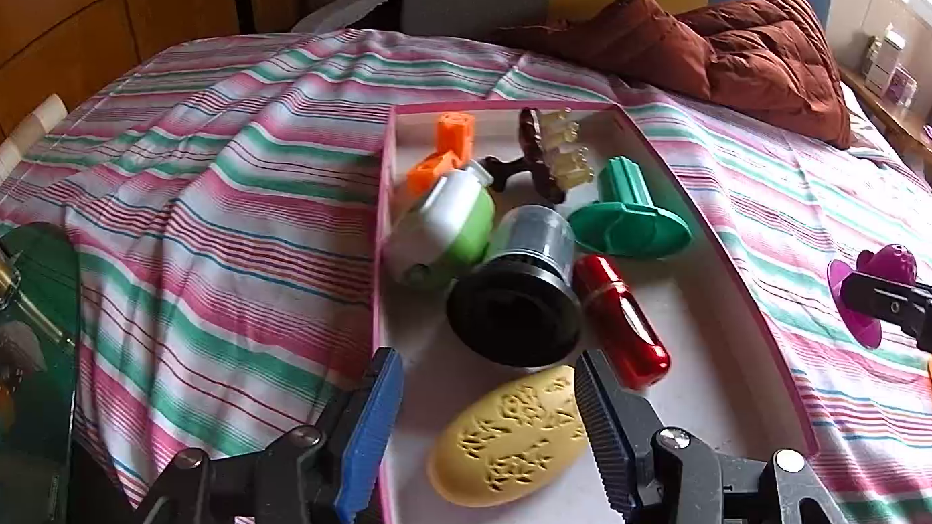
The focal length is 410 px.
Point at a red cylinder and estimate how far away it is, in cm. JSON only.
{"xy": [633, 347], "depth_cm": 17.8}
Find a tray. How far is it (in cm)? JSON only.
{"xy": [730, 389], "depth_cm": 18.1}
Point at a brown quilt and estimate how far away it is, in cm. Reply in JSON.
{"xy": [756, 54], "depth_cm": 42.7}
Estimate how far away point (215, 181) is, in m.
0.267
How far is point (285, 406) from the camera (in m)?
0.166
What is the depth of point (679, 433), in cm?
7.5
